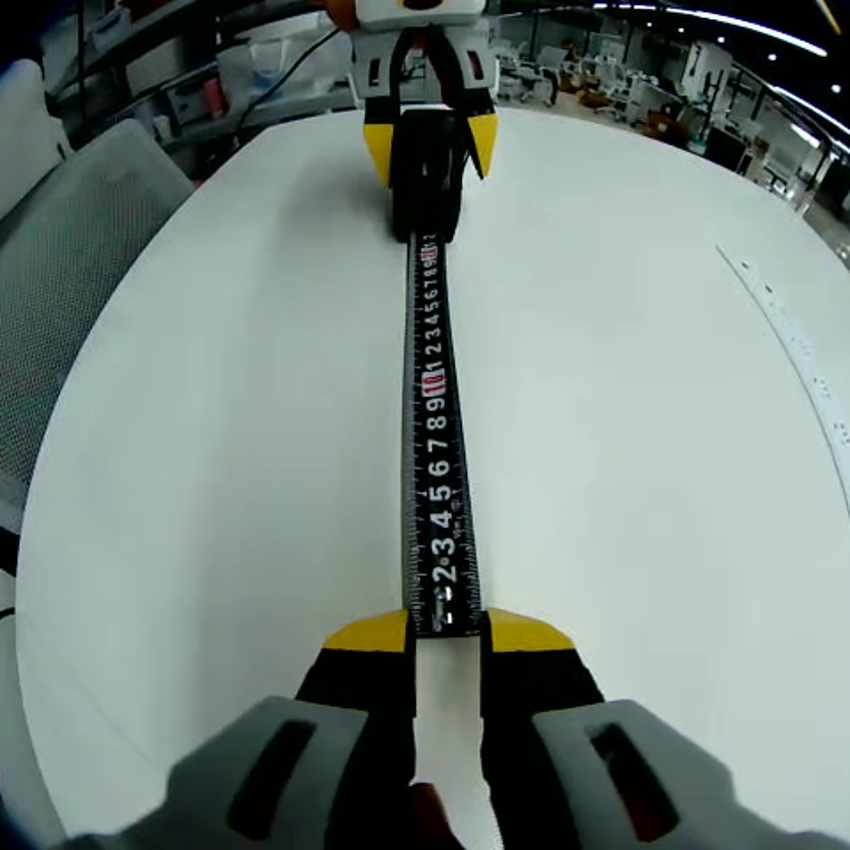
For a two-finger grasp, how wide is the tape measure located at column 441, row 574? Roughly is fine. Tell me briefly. I'd put it at 2 cm.
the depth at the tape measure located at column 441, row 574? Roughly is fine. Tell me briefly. 12 cm.
